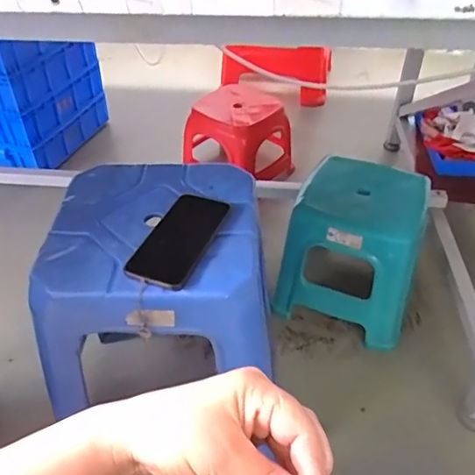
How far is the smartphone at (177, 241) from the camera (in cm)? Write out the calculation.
Edges: (201, 197), (148, 283)
Actual span across the view ~ 12.6 cm
Span in the image = sqrt((201 - 148)**2 + (283 - 197)**2) = 101 px
Focal length ~ 490 px
Depth = focal length * actual span / span in the image = 490 * 12.6 / 101 = 61.1 cm
